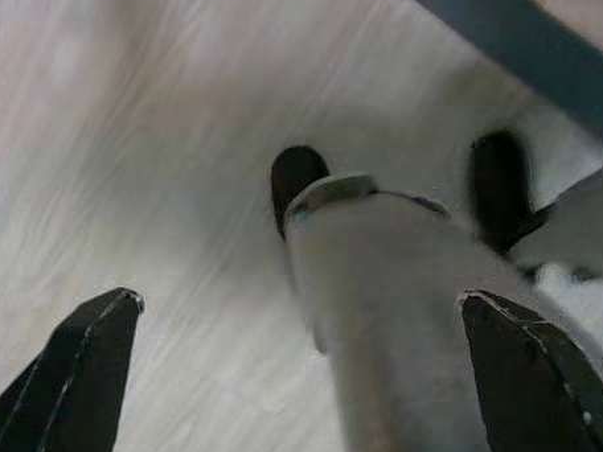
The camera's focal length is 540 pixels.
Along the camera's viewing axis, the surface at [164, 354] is 58.2 cm out.
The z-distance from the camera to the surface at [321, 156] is 57.1 cm.
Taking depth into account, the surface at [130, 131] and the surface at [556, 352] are 51.2 cm apart.
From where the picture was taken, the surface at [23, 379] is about 7.3 cm away.
